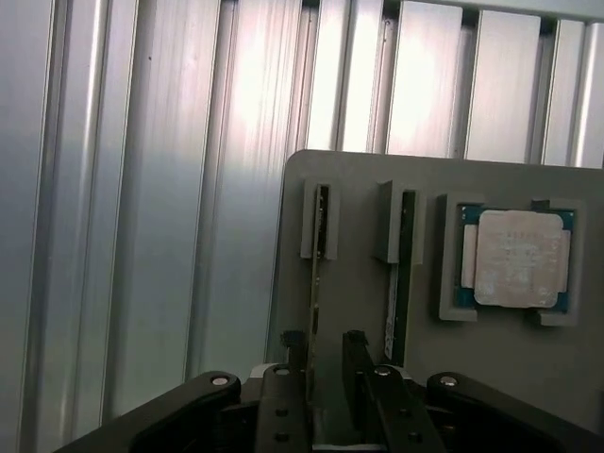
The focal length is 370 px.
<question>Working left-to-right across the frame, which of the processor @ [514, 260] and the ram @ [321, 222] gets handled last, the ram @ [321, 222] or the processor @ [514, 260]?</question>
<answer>the processor</answer>
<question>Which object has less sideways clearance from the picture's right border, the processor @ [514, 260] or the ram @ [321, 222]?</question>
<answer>the processor</answer>
